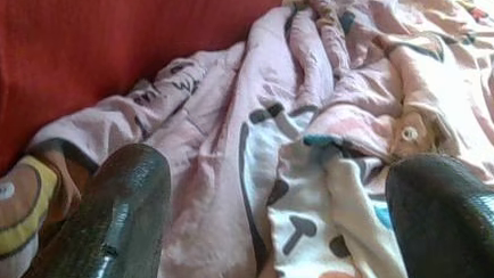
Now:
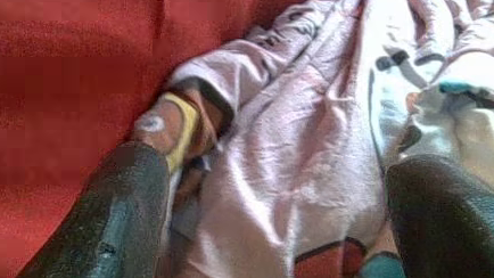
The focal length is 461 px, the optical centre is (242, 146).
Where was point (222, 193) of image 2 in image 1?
hidden
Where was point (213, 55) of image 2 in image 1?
[82, 113]
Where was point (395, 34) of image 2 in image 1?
[272, 87]
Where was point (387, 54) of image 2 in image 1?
[263, 107]
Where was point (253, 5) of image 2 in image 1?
[131, 59]
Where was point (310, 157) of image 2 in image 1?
[178, 216]
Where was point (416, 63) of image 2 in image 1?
[290, 115]
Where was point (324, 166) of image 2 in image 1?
[191, 225]
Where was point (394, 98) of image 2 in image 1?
[267, 151]
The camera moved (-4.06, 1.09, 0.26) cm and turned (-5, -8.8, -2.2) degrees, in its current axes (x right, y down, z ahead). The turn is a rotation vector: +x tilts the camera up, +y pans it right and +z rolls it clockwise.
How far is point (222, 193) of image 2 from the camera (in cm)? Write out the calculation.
In image 1: hidden, so can't triangulate
Estimated depth ≈ 29.0 cm
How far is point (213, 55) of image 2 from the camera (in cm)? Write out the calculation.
In image 1: (82, 113)
Lens distortion: small
Corrected for the turn = (82, 113) rotated by (5, 8.8, 2.2) degrees = (159, 70)
Disparity in x = 159 − 213 = -54 px
Pixels from centre = 159 − 242 = -83 px
Depth = (focal length × move right − pixels from centre × move ahead) / disparity = (461 × (-4.06) − (-83) × 0.26) / (-54) = (-1871.66 − (-21.58)) / (-54) = -1850.08 / (-54) = 34.3 cm
